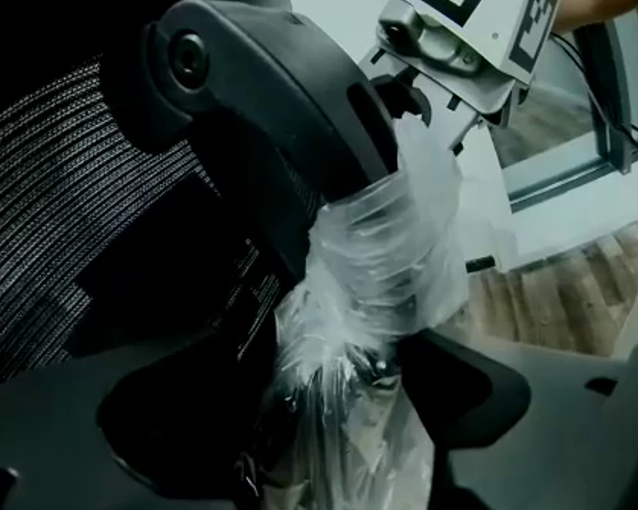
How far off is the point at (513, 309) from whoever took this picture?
~87.5 cm
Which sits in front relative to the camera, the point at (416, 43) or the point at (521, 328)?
The point at (416, 43)
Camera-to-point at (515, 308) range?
~87.2 cm
